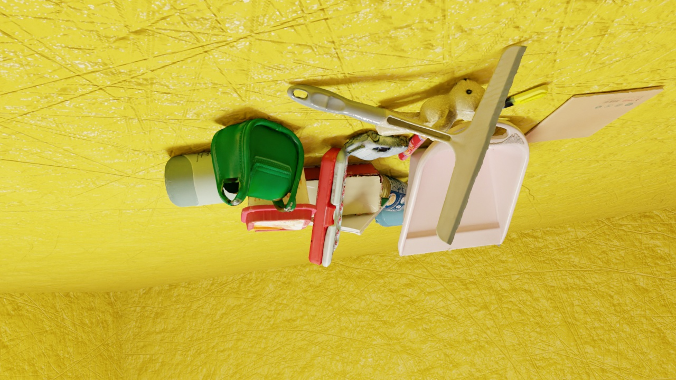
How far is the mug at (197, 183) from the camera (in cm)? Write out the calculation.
Edges: (164, 179), (215, 179)
Physical size: about 8.1 cm
Apparent size = 215 - 164 = 51 px
Focal length: about 480 px
Depth = focal length * physical size / apparent size = 480 * 8.1 / 51 = 76.2 cm
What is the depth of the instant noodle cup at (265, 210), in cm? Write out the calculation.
Edges: (241, 221), (307, 189)
Physical size: about 11.9 cm
Apparent size = sqrt((307 - 241)^2 + (221 - 189)^2) = 73 px
Depth = focal length * physical size / apparent size = 480 * 11.9 / 73 = 78.2 cm
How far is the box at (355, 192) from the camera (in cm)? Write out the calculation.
Edges: (307, 193), (382, 187)
Physical size: about 14.0 cm
Apparent size = sqrt((382 - 307)^2 + (193 - 187)^2) = 75 px
Depth = focal length * physical size / apparent size = 480 * 14.0 / 75 = 89.6 cm
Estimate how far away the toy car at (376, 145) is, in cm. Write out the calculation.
Edges: (344, 150), (407, 138)
Physical size: about 10.6 cm
Apparent size = sqrt((407 - 344)^2 + (150 - 138)^2) = 64 px
Depth = focal length * physical size / apparent size = 480 * 10.6 / 64 = 79.5 cm
